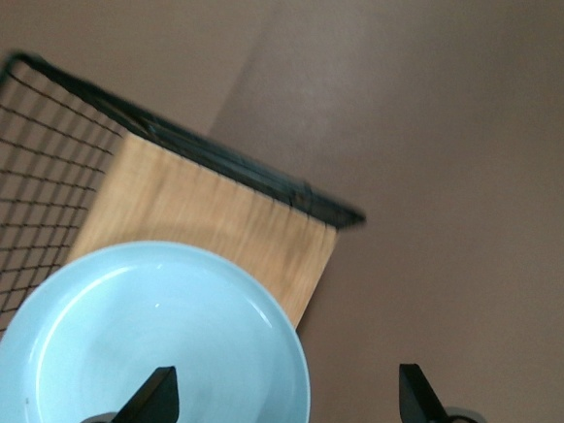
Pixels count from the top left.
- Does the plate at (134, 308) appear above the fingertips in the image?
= yes
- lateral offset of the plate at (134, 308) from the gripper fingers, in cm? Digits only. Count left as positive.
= +9.4
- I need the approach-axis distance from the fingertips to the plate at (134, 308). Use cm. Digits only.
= 6.0
